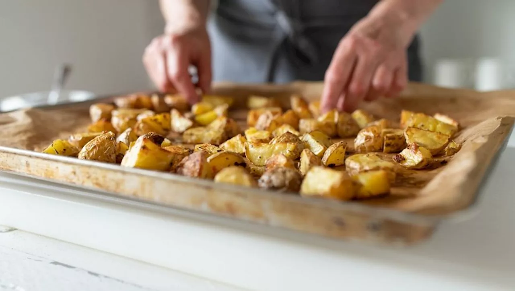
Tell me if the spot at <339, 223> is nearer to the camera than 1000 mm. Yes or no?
yes
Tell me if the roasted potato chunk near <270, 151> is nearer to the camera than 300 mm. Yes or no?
no
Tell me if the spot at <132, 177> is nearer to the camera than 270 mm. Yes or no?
no
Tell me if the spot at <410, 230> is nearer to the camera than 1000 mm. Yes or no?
yes
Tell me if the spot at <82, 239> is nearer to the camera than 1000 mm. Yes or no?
yes
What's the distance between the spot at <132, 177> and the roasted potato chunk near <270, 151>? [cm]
12.6 cm
